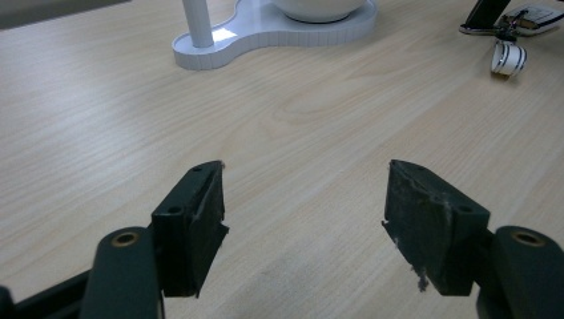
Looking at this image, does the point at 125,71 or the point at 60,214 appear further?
the point at 125,71

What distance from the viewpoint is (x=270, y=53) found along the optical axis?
0.28 meters

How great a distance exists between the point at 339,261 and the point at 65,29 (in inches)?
15.64

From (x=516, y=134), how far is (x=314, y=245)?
168 millimetres

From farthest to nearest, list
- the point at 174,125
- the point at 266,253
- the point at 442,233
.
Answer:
the point at 174,125 → the point at 266,253 → the point at 442,233

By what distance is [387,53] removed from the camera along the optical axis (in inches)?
11.23

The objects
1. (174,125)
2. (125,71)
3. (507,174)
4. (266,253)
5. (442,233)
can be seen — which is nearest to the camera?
(442,233)

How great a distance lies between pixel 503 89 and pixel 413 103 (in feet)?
0.27

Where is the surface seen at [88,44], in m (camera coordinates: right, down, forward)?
(-0.208, -0.124, 0.307)

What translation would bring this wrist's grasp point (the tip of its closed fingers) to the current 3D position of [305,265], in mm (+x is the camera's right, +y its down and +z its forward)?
(1, 42, 21)

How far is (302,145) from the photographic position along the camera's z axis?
7.60 inches

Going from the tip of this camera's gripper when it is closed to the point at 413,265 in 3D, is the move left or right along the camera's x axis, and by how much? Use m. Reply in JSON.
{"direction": "right", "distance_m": 0.029}

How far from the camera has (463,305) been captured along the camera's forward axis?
122 mm

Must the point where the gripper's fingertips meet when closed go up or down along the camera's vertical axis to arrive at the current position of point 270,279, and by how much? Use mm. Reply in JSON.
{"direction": "down", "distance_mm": 47}

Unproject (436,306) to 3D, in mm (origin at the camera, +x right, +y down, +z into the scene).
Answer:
(66, 62, 121)

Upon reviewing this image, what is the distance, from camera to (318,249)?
0.461ft

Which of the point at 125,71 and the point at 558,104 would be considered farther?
the point at 125,71

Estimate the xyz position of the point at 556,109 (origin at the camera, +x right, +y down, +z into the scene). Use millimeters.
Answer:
(209, -38, 218)

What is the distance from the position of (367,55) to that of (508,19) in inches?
6.59

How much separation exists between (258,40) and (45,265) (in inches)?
9.65

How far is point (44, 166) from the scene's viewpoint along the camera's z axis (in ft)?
0.59

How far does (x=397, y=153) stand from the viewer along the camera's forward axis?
18.7cm

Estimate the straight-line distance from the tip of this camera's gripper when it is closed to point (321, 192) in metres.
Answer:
0.06

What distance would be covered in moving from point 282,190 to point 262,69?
142 millimetres

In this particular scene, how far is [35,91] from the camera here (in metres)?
0.24

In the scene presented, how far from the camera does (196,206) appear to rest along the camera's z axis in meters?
0.08

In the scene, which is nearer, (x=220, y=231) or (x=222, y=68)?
(x=220, y=231)
